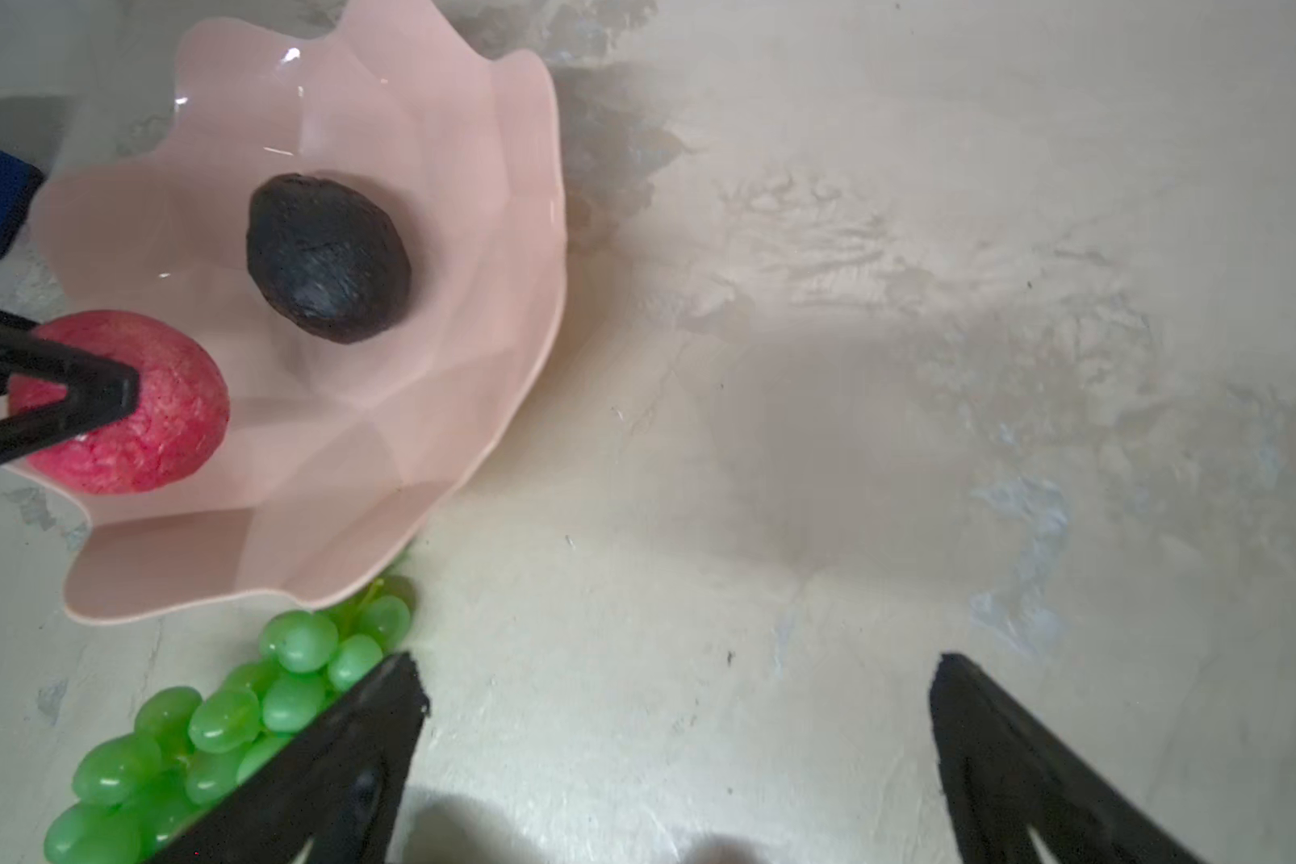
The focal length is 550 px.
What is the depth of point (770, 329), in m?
0.234
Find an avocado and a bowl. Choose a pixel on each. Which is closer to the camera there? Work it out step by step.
Avocado: at (326, 250), depth ≈ 21.6 cm
Bowl: at (364, 427), depth ≈ 24.6 cm
Comparison: 21.6 < 24.6
Answer: avocado
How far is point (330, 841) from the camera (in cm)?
7.8
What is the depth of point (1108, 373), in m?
0.205
